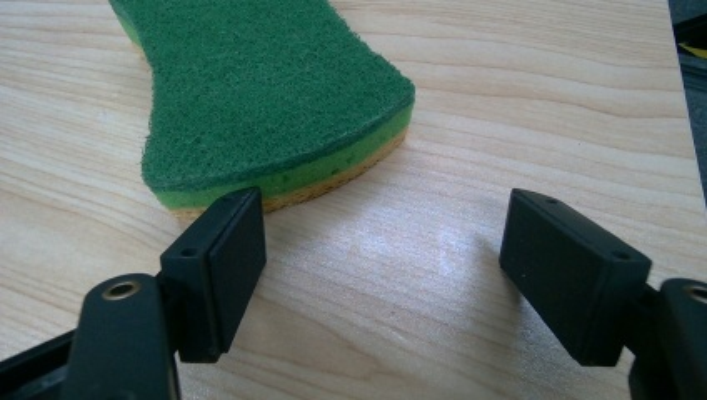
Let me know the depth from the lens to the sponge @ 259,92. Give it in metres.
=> 0.102
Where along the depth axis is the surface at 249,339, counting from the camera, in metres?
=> 0.096
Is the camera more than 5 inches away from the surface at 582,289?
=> No
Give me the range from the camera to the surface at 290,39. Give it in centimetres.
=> 11.2
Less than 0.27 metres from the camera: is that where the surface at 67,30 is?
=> Yes
